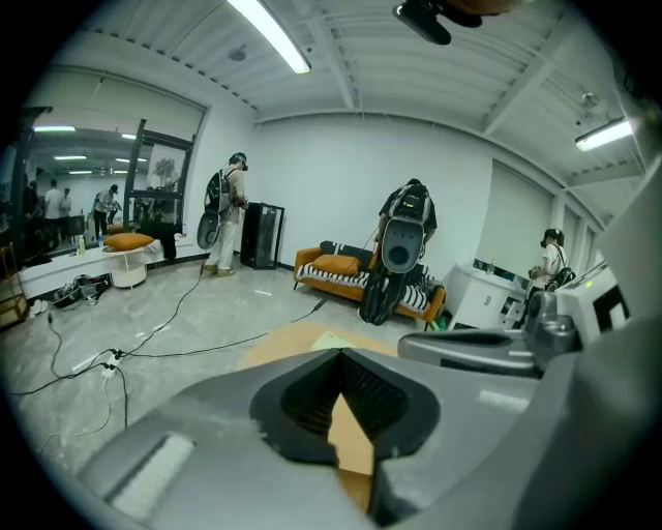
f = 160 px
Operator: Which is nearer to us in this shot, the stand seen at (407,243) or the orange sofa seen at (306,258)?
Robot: The stand sits closer.
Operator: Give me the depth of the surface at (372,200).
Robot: It's about 1.95 m away.
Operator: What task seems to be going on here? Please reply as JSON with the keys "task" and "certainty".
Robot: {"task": "people wearing backpack gear appear to be working around a furnished room, possibly recording demonstrations with hand-held grippers", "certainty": "low"}
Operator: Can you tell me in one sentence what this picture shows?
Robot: A fisheye view past a grey gripper shows a white-walled room where several people wearing backpacks and headgear stand near a couch, a window and some cabinets, with cables running across the floor.
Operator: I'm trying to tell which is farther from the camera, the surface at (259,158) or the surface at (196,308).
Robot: The surface at (259,158).
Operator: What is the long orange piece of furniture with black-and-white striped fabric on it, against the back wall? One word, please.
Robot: Sofa
